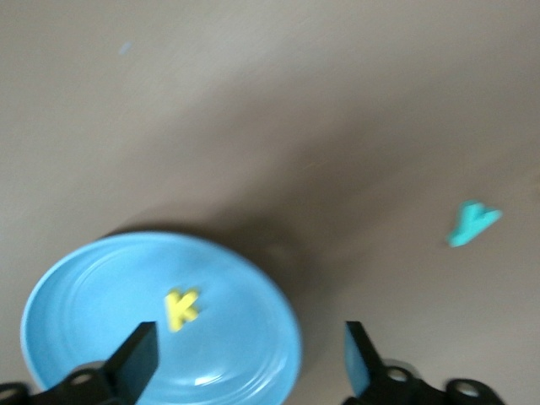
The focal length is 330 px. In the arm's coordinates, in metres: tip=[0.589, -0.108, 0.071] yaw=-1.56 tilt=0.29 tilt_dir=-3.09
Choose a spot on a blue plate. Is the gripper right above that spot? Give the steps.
Blue plate: at (234, 354)
Going straight down, the gripper lands at: (255, 273)
Error right in the image: about -0.021 m
Error up in the image: about -0.087 m
Image right, in the arm's axes = (cos(yaw), sin(yaw)) = (cos(-1.56), sin(-1.56)) = (0.011, -1.000)
Image up, in the arm's axes = (-sin(yaw), cos(yaw)) = (1.000, 0.011)
Move = error right * image right + error up * image up = -0.021 * (0.011, -1.000) + (-0.087) * (1.000, 0.011) = (-0.087, 0.020) m
Target = tip + move = (0.589, -0.108) + (-0.087, 0.020) = (0.502, -0.088) m
Distance to move = sqrt((-0.087)^2 + 0.020^2) = 0.089 m
Lined up (within 0.02 m)? 0.089 >= 0.02, so no
